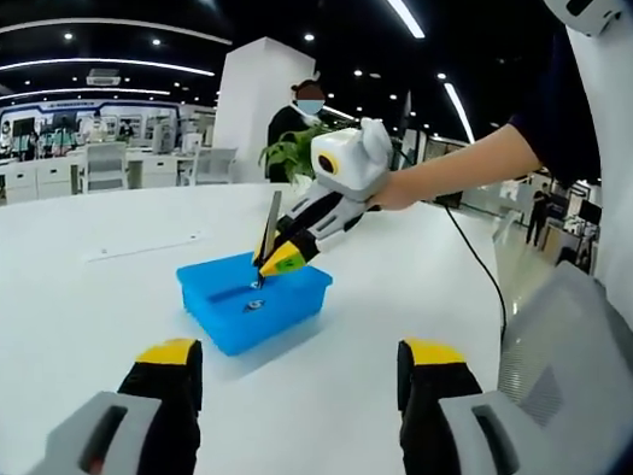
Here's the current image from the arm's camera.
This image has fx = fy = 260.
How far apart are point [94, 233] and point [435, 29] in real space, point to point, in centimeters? The 3D distance between point [94, 233] and point [435, 29] comes to 382.1 cm.
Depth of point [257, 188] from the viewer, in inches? The distance from the camera to point [257, 188] is 46.4 in.
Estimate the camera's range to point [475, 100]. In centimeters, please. The depth of point [475, 100] is 368.9 cm.
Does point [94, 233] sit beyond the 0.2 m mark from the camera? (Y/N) Y
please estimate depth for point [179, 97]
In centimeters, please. The camera sees point [179, 97] at a depth of 474.7 cm.
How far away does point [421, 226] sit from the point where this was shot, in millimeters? The camera is separated from point [421, 226] by 993 mm.
